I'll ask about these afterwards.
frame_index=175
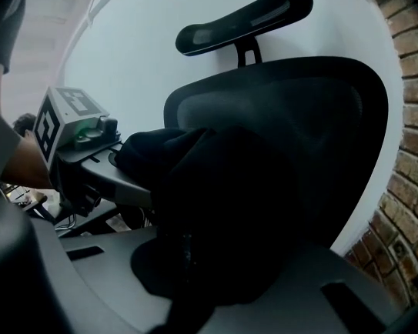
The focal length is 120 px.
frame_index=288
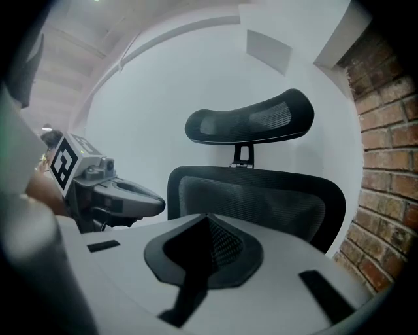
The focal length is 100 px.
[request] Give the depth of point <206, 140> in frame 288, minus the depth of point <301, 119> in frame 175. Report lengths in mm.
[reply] 129 millimetres.
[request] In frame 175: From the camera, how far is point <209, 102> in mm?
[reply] ~290 millimetres.
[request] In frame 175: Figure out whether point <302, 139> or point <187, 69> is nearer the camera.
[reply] Point <302, 139>.
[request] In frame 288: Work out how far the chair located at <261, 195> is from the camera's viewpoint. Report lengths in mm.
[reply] ~236 millimetres.
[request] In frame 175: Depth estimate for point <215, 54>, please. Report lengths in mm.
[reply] ~290 millimetres.
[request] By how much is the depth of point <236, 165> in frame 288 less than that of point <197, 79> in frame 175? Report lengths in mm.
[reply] 46 millimetres.
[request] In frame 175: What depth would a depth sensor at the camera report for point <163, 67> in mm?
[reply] ~357 millimetres.
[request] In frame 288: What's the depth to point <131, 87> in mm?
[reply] ~481 millimetres.
